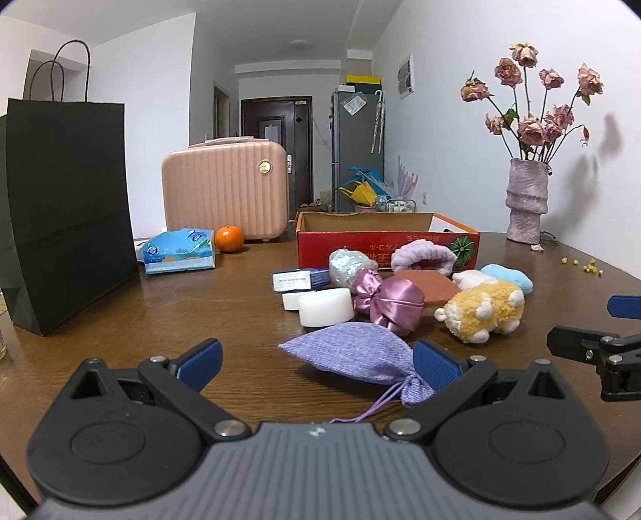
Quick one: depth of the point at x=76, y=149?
30.9 centimeters
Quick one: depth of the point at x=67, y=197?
30.8 centimeters
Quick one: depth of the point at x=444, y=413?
6.4 centimeters
